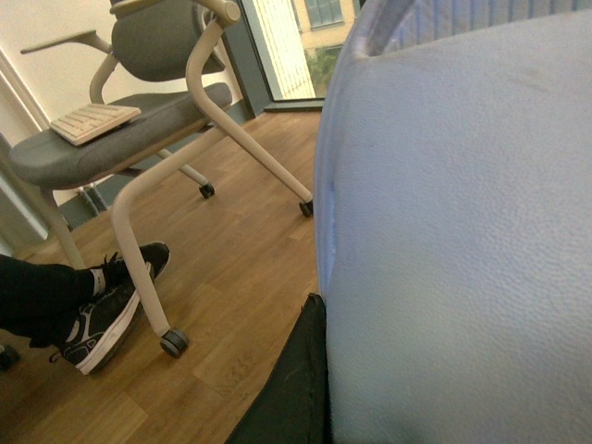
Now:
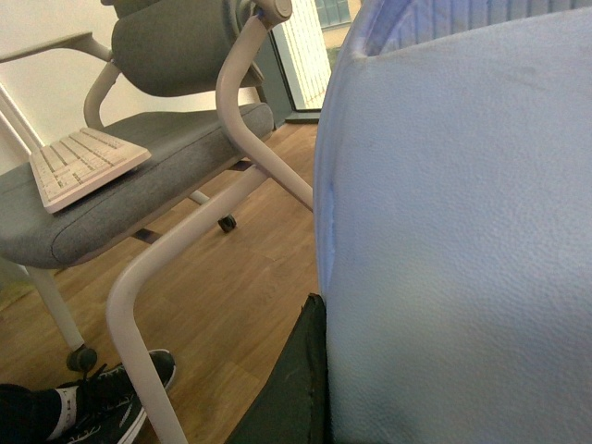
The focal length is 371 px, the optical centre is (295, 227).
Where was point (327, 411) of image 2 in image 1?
on the gripper
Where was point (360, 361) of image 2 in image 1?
on the gripper
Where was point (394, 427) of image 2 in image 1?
on the gripper
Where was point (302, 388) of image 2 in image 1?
on the gripper
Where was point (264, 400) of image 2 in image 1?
on the gripper
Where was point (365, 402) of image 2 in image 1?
on the gripper
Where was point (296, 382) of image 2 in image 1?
on the gripper
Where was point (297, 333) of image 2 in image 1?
on the gripper
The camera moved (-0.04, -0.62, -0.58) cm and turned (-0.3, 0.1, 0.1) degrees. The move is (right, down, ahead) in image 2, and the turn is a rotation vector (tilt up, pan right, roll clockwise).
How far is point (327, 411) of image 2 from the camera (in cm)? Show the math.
Match in image 1: it moves with the camera, so can't triangulate
Estimated depth ≈ 6.7 cm
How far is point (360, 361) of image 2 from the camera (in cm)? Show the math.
Match in image 1: it moves with the camera, so can't triangulate
Estimated depth ≈ 6.8 cm
